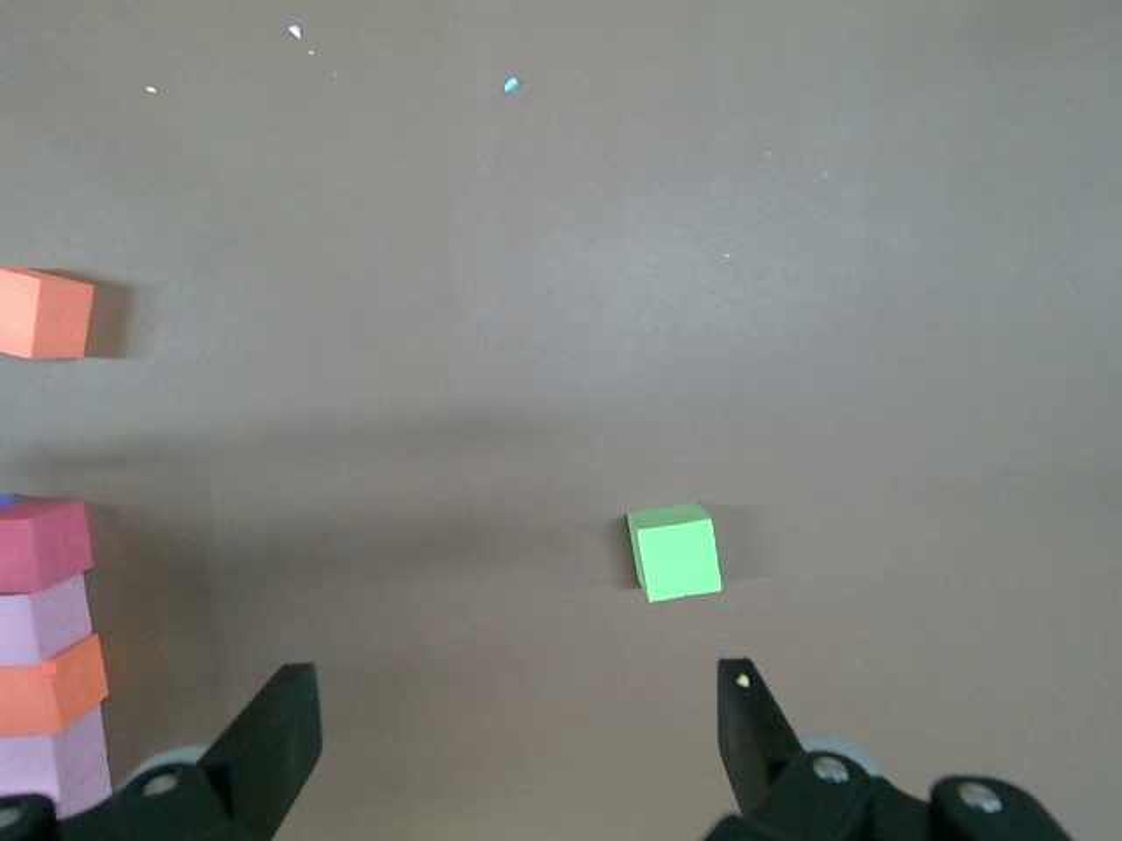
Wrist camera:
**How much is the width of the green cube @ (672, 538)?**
64 mm.

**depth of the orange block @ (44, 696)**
541 mm.

